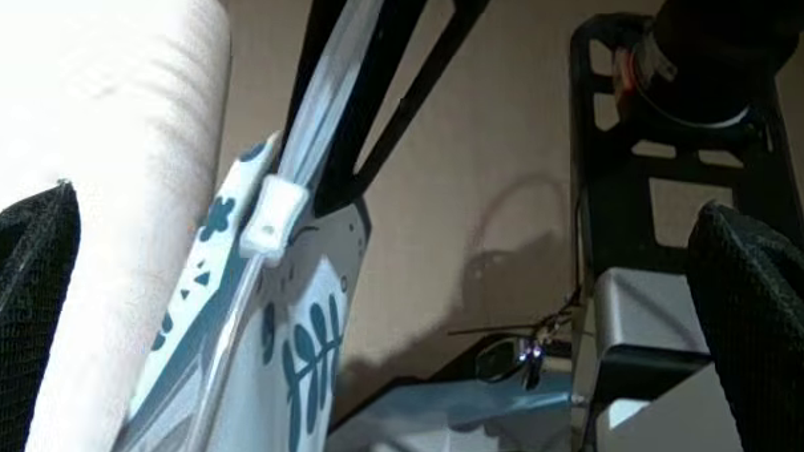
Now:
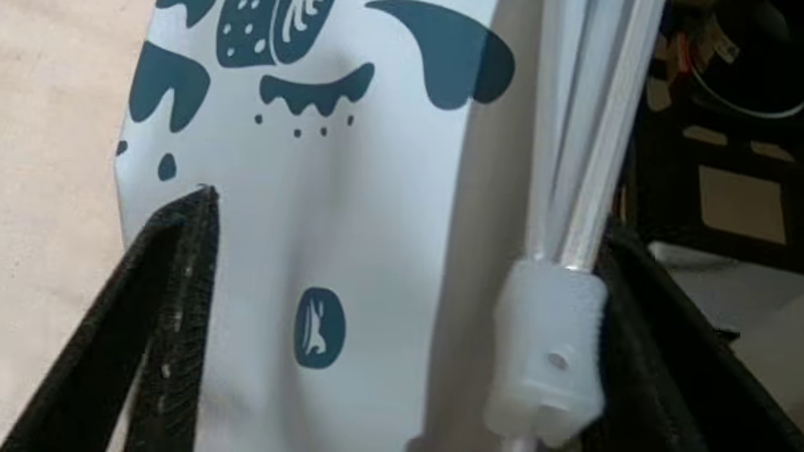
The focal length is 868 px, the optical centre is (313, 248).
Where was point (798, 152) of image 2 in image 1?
[745, 156]
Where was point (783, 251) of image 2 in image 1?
hidden
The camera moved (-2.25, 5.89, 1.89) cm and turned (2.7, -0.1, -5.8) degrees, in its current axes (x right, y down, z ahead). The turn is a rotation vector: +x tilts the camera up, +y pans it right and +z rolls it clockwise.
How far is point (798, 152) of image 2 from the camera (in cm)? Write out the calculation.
Match in image 1: (745, 156)
Lens distortion: small
Corrected for the turn = (745, 156) rotated by (-2.7, 0.1, 5.8) degrees = (751, 241)
Parallax in y = 241 - 152 = 89 px
Pixels from centre = 241 - 248 = -7 px
Depth = (focal length × move down - pixels from centre × move ahead) / parallax = (868 × 5.89 - (-7) × 1.89) / 89 = (5112.52 - (-13.23)) / 89 = 5125.75 / 89 = 57.6 cm
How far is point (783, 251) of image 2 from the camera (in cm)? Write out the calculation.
Match in image 1: hidden, so can't triangulate
Depth ≈ 52.8 cm
